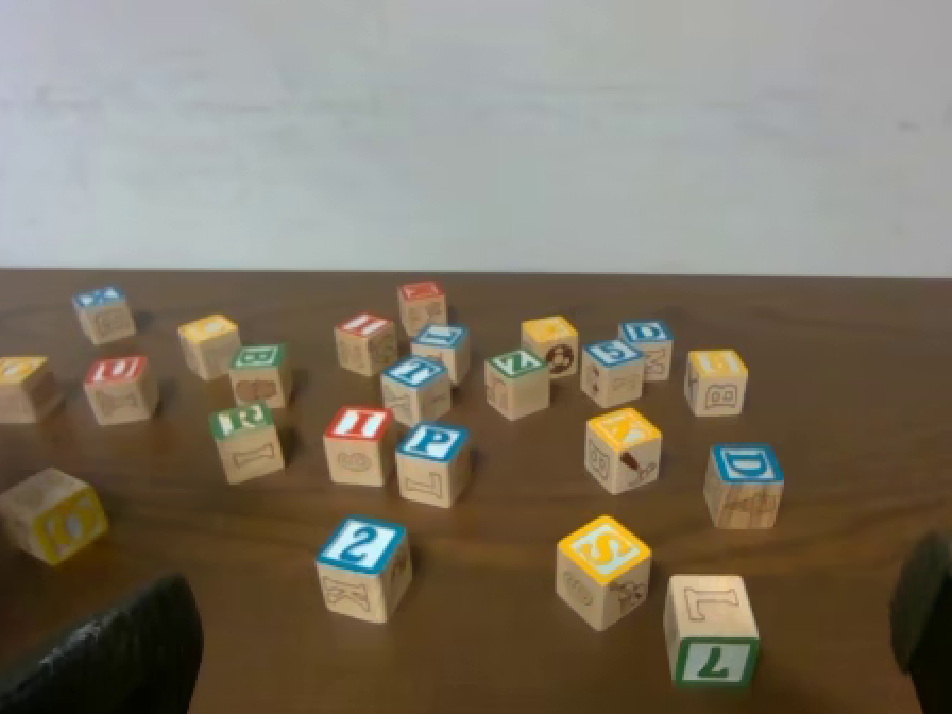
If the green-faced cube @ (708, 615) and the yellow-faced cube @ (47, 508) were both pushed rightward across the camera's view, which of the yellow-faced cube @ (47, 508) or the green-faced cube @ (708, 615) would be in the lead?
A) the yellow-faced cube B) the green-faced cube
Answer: B) the green-faced cube
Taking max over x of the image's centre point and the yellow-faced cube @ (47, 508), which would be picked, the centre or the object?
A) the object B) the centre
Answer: B) the centre
